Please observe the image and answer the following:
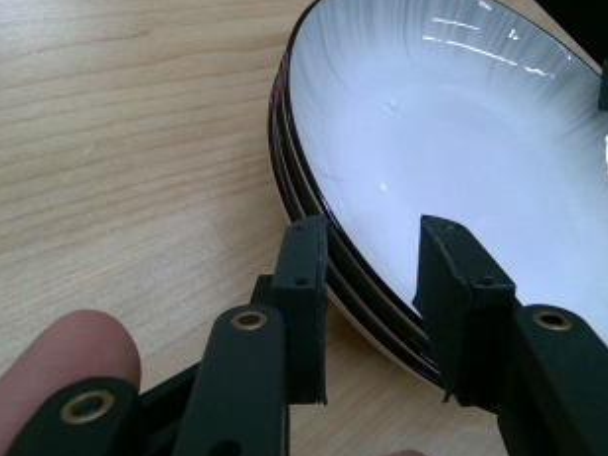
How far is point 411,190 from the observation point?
0.522 feet

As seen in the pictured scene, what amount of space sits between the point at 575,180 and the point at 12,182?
0.220 m

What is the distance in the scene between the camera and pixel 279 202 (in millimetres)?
163

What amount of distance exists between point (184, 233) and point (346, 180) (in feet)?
0.184

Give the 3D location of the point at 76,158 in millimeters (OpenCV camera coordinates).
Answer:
(-74, -22, 144)

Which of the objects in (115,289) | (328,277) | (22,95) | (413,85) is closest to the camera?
(328,277)

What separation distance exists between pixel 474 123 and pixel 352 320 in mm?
129

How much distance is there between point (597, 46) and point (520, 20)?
1.091ft

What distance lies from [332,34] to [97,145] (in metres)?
0.090

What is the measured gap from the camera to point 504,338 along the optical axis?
6.8cm

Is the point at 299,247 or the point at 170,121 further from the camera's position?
the point at 170,121

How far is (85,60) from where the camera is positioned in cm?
16.5

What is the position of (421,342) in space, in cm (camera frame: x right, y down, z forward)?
(2.6, 2.5, 9.2)

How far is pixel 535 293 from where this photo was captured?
0.154 m

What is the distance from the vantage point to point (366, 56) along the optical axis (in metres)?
0.169

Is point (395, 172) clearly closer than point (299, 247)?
No

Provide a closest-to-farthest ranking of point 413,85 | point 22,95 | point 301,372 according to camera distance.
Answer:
point 301,372 → point 22,95 → point 413,85

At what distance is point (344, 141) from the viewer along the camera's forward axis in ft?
0.496

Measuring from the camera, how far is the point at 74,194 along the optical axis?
13.8 centimetres

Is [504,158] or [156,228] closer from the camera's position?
[156,228]

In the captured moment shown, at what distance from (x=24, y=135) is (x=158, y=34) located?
7.2 centimetres

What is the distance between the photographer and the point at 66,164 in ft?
0.468

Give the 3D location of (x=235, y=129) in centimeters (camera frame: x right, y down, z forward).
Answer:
(-2.7, -3.9, 17.3)
